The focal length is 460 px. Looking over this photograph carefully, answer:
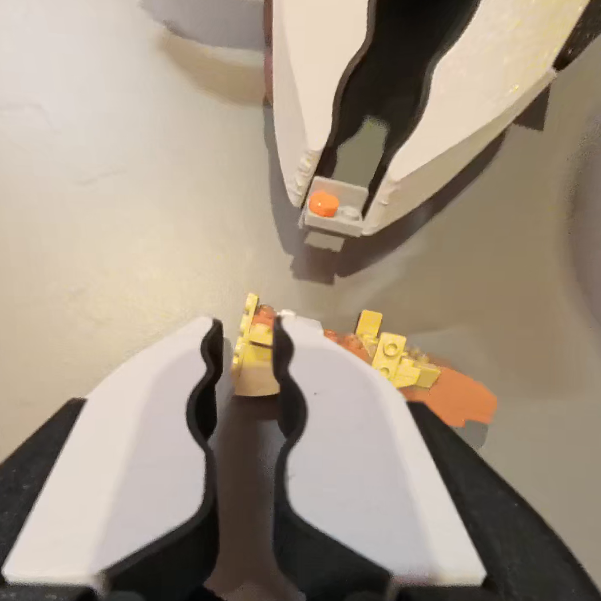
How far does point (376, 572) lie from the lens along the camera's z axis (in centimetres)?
6.0

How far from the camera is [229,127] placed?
18.4cm

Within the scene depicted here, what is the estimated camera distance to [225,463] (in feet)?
0.549

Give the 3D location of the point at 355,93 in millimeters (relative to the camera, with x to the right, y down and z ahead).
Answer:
(19, -77, 197)

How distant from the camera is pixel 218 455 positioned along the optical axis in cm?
16.7

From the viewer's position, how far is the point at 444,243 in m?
0.198

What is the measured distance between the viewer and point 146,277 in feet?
0.558

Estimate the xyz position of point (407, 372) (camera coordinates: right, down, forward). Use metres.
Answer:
(0.033, 0.025, 0.152)

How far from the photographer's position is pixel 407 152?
0.126 meters

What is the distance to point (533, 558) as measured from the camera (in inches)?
2.54

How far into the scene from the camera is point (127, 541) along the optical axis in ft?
0.196
